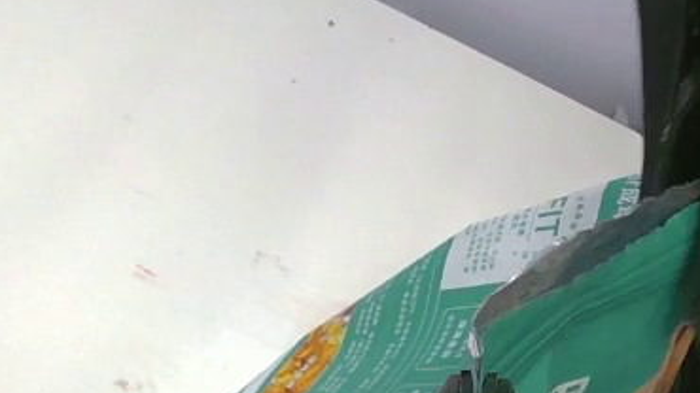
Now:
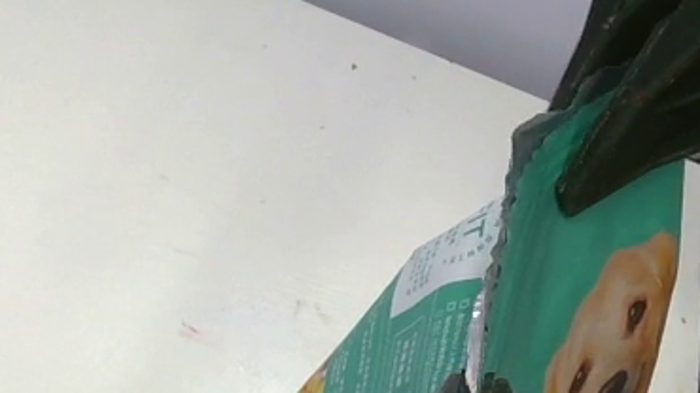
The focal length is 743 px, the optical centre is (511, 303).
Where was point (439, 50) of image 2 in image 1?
[420, 15]
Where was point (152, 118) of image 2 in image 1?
[119, 57]
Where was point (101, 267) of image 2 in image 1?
[56, 202]
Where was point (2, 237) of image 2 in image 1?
out of view
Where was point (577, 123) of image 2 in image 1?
moved
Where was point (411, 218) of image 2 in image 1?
[379, 179]
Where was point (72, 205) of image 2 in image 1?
[30, 137]
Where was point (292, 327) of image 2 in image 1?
[250, 277]
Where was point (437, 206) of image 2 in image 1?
[406, 170]
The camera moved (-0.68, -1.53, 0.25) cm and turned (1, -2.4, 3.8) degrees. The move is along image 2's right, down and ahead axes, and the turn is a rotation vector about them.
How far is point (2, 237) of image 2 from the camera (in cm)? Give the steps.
Match in image 1: out of view, so can't triangulate
Estimated depth ≈ 49.9 cm
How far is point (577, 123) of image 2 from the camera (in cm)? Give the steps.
Match in image 1: it moved, so can't triangulate
Estimated depth ≈ 20.1 cm
